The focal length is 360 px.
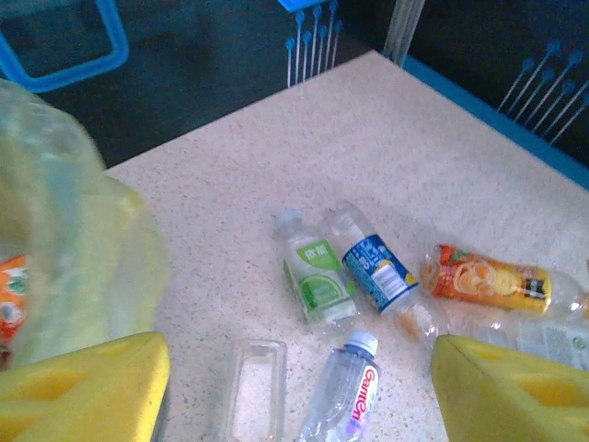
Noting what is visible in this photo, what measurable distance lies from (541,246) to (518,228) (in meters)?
0.037

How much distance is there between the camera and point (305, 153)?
57.6 cm

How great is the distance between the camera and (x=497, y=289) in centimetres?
39.9

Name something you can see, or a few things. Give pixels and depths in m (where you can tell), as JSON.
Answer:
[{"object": "small clear rectangular container", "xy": [253, 388]}, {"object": "orange label", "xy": [7, 308], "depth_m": 0.216}, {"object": "yellow-green bag", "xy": [64, 239], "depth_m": 0.146}]

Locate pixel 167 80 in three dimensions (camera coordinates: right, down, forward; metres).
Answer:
(-0.178, -0.197, 0.502)

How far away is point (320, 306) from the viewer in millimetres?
376

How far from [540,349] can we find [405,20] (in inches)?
25.05

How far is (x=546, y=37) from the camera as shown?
56.2 cm

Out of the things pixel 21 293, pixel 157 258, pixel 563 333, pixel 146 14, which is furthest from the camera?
pixel 146 14

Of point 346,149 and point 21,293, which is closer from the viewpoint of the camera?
point 21,293

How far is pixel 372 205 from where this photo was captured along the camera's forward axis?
1.715 feet

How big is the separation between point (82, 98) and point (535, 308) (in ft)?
1.942

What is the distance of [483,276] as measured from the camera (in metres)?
0.401

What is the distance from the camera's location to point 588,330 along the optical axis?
0.383 m

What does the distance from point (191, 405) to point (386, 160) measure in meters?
0.438

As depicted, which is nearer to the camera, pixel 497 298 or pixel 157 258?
pixel 157 258

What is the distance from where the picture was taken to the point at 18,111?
19.0 cm

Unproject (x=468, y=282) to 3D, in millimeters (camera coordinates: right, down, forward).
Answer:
(196, 69, 400)
